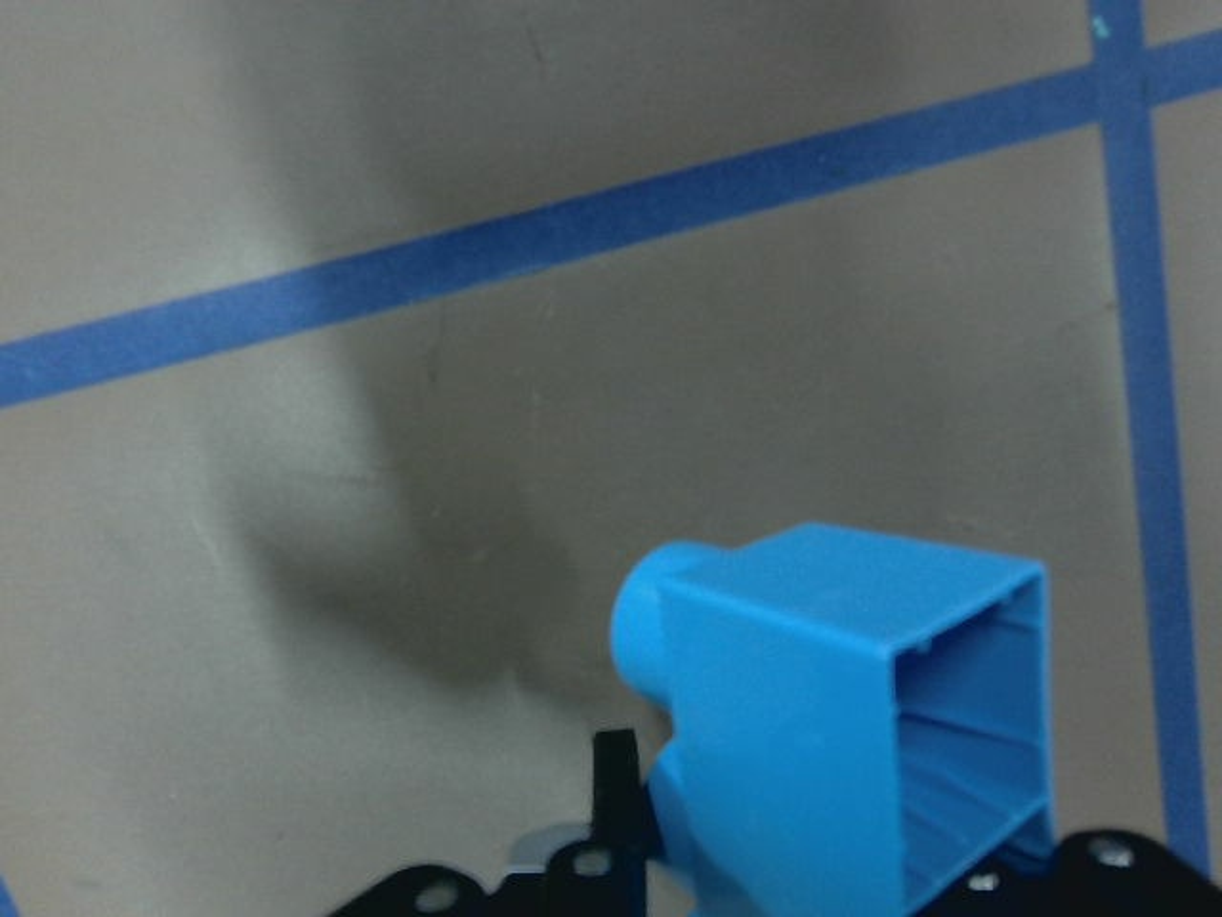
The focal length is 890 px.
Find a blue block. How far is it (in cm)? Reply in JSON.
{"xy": [850, 679], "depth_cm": 9.8}
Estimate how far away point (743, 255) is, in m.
0.157
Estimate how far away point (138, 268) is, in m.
0.146
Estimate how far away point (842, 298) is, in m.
0.161
